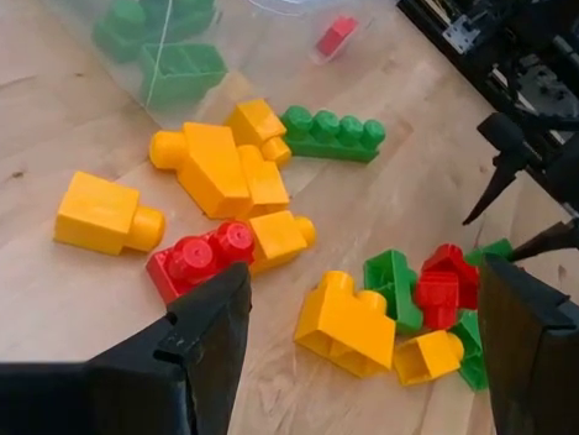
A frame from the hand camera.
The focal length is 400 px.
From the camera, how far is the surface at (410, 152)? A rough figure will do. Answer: 500 mm
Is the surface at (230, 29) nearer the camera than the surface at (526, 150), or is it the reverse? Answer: the surface at (230, 29)
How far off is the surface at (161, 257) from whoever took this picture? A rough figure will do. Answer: 245 mm
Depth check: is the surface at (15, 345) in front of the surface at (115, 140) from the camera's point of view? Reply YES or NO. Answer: YES
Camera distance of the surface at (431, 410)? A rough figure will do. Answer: 319 mm
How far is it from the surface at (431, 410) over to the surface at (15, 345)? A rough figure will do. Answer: 294 mm
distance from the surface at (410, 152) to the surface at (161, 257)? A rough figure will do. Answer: 359 mm
